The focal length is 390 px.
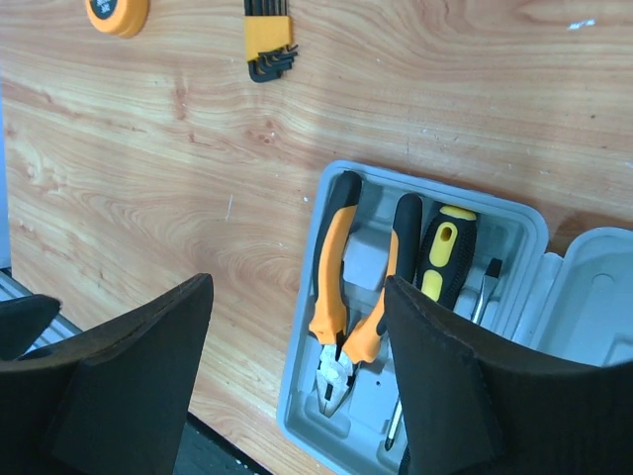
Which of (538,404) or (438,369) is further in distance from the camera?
(438,369)

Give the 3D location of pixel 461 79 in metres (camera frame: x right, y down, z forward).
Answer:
(0.077, -0.081, 0.199)

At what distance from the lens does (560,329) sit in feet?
0.614

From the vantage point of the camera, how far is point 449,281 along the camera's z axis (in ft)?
0.628

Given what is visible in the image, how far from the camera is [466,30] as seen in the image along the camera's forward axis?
19.4cm

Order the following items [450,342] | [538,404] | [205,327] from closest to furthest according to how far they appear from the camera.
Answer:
[538,404]
[450,342]
[205,327]

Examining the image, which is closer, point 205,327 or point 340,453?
point 205,327

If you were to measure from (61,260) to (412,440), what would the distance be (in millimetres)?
477

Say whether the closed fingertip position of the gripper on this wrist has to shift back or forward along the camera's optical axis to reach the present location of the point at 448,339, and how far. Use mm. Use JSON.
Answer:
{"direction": "back", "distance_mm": 63}

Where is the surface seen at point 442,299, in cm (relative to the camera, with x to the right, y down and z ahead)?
(6.6, 3.3, 19.7)

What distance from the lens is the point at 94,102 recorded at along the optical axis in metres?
0.369

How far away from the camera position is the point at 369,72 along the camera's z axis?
0.734 feet

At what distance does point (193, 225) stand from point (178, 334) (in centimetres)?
22.4

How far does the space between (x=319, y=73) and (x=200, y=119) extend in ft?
0.362

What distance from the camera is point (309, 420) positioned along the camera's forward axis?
27.6cm

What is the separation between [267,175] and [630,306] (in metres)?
0.216

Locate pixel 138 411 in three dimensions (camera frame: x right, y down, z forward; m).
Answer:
(-0.040, 0.040, 0.087)

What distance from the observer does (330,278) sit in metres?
0.226

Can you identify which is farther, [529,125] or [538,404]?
[529,125]

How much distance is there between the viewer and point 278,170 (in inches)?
10.58

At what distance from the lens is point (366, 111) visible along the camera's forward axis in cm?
22.9

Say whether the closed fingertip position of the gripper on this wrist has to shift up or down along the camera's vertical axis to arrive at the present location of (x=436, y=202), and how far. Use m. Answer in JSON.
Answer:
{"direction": "up", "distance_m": 0.036}

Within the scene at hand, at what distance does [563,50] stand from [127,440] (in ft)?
0.727

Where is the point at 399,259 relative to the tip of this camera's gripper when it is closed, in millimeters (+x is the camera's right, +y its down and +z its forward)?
(50, -7, 49)

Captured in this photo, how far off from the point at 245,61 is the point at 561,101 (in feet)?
0.642

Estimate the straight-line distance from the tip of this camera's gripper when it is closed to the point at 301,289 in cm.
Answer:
9.7

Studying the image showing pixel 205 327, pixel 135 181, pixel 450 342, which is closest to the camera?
pixel 450 342
